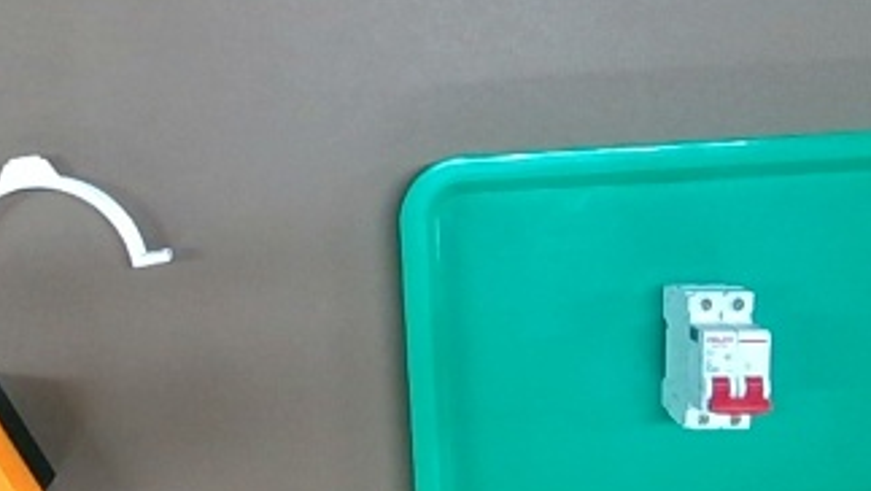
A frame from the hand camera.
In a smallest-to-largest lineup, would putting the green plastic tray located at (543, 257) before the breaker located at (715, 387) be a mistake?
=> Yes
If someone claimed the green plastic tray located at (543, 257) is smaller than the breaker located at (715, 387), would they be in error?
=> Yes
